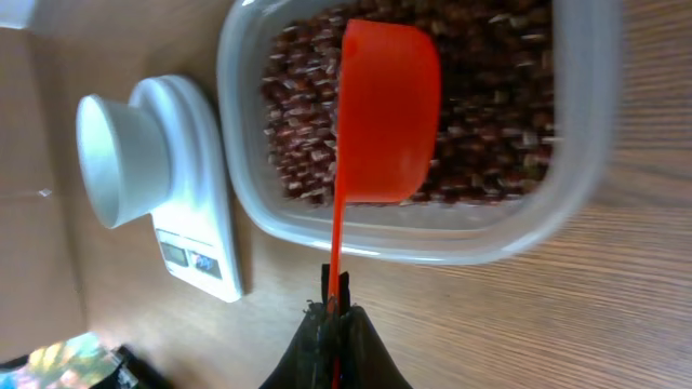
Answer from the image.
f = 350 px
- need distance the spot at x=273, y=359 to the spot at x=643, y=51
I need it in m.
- Around 0.345 meters, point to point.
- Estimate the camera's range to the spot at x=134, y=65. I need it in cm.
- Roughly 44.9 centimeters from the viewpoint.
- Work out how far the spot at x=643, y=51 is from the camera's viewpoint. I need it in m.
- It's about 0.127 meters away.
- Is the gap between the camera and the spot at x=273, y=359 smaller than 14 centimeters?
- no
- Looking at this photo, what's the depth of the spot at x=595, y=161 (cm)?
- Roughly 8.4 centimeters.
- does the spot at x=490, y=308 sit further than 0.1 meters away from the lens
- yes
